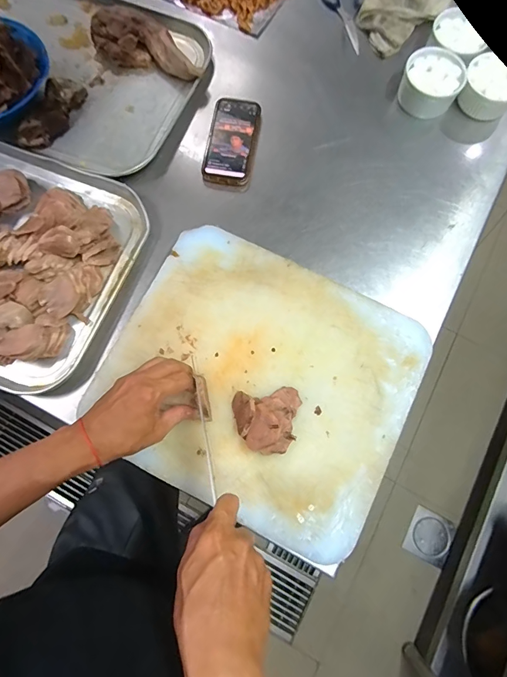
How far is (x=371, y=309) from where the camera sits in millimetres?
553

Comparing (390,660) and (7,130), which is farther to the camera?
(390,660)

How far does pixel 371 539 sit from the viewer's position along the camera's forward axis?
52.43 inches

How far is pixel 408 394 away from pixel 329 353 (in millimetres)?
118

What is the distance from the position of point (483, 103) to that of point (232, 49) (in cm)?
46.5

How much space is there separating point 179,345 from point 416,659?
127.8 cm

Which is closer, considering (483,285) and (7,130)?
(7,130)

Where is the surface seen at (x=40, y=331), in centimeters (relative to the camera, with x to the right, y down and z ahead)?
(-30.6, -1.1, 55.8)

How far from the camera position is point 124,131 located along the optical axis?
2.217ft

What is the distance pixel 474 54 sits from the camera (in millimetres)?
685

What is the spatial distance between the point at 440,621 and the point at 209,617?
48.53 inches

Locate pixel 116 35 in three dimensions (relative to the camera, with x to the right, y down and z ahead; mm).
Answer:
(-244, -539, 693)

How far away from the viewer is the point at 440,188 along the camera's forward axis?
0.670m

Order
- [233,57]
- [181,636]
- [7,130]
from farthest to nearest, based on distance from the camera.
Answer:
[233,57]
[7,130]
[181,636]

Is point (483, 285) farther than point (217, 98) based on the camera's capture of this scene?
Yes

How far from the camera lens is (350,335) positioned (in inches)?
21.39

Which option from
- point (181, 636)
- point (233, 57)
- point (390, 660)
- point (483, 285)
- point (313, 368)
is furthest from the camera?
point (483, 285)

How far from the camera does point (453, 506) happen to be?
1.353 m

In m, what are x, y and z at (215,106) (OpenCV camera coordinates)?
(-0.069, -0.416, 0.697)

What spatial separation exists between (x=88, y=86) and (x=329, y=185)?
47.5 cm

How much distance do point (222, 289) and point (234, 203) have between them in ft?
0.603

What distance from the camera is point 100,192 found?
0.640m

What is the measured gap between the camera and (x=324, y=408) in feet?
1.699
